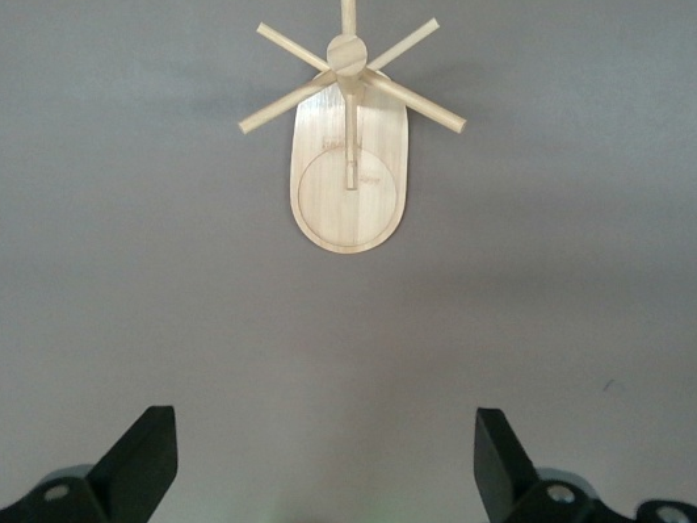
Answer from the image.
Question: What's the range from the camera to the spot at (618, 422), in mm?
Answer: The spot at (618, 422) sits about 680 mm away.

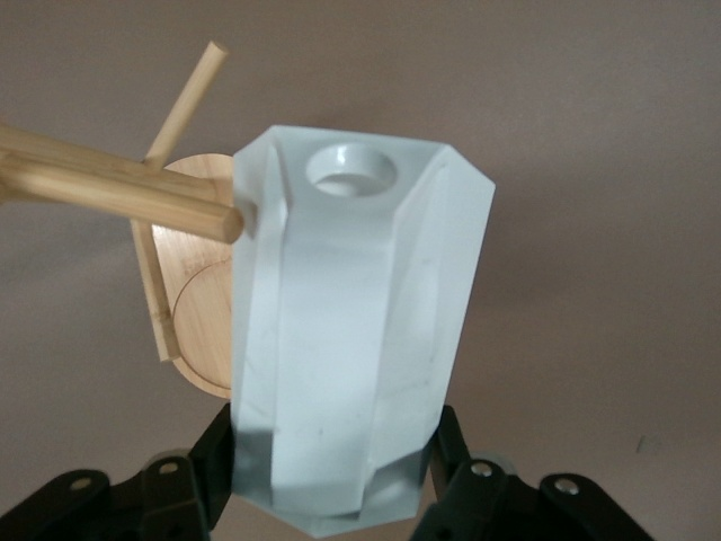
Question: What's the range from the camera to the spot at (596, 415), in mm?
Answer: The spot at (596, 415) sits about 442 mm away.

